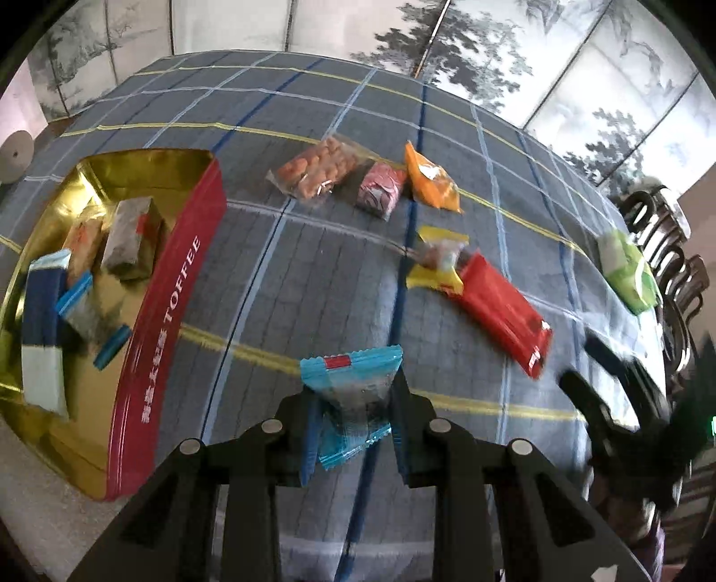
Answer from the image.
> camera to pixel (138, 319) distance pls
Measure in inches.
Approximately 4.1 in.
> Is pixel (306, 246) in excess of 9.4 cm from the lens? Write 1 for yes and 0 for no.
1
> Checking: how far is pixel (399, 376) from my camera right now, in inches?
Around 4.0 in.
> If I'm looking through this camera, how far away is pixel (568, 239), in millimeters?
Pixel (568, 239) sits about 288 mm away.
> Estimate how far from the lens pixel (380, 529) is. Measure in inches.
The camera is 5.1 in from pixel (380, 529).
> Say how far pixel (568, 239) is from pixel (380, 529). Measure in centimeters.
That's roughly 39.1 cm.
